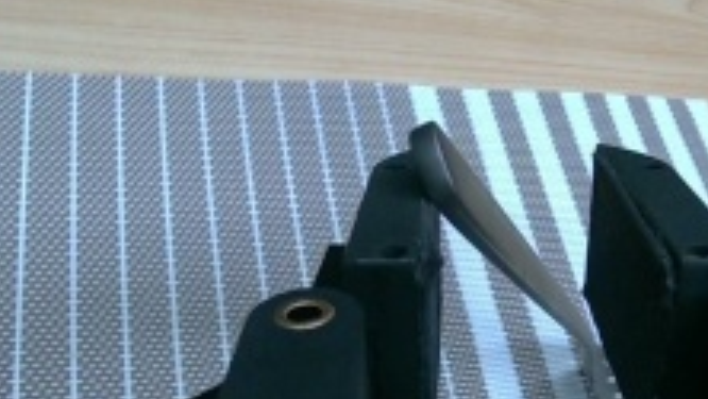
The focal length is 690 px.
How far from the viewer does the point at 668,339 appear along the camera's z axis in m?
0.077

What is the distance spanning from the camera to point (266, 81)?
258 mm

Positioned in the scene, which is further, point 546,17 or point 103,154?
point 546,17

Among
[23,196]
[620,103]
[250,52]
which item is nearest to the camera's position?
[23,196]

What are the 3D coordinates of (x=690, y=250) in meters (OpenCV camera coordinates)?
(0.039, 0.006, 0.076)

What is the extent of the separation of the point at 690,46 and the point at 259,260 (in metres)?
0.243

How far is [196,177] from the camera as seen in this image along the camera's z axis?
0.232m

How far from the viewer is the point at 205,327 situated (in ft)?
0.676

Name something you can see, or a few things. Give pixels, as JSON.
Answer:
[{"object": "fork", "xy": [486, 221]}]

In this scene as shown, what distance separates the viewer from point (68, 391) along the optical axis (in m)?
0.191

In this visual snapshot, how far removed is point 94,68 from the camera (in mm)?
247

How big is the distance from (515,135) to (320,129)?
0.077m

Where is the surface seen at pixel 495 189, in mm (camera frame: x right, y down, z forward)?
(53, -4, 253)

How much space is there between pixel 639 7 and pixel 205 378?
0.888 feet

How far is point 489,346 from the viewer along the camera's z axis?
21.8 centimetres

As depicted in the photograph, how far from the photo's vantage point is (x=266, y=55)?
0.266 meters

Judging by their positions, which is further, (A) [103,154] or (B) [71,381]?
(A) [103,154]
